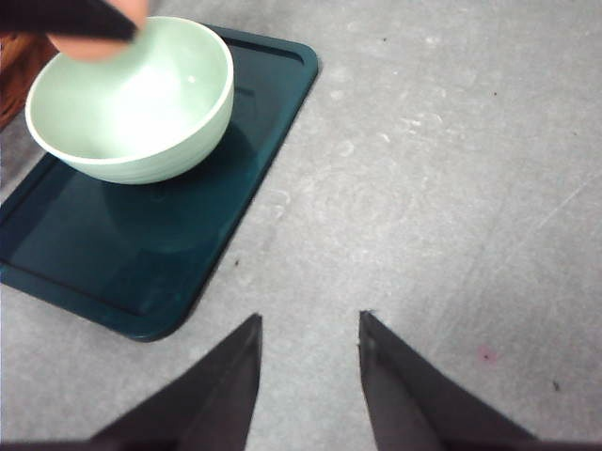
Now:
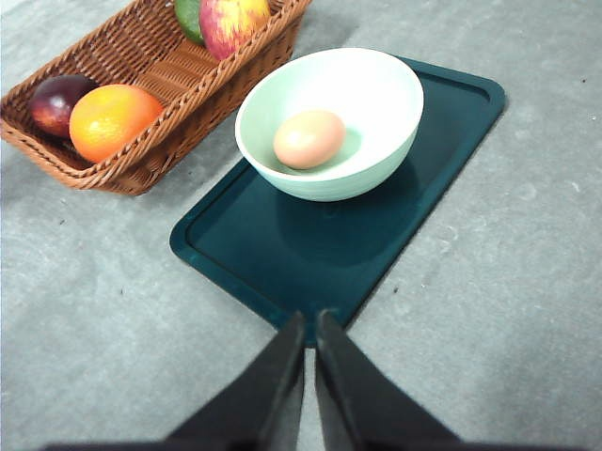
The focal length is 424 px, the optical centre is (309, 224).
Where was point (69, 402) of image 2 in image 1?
out of view
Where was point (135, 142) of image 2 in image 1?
out of view
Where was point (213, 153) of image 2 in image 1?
[13, 149]
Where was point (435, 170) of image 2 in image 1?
[262, 138]
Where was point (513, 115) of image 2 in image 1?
[327, 77]
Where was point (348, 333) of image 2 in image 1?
[193, 316]
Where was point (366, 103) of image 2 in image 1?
[180, 75]
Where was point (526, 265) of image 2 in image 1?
[351, 215]
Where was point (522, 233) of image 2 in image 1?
[345, 187]
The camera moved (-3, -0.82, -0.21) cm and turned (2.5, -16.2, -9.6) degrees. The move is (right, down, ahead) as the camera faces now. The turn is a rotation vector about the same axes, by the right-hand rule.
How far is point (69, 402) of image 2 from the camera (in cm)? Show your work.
Same point in image 1: out of view, so can't triangulate
Depth ≈ 28.1 cm
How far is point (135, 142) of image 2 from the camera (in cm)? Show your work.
Same point in image 1: out of view, so can't triangulate
Depth ≈ 32.2 cm
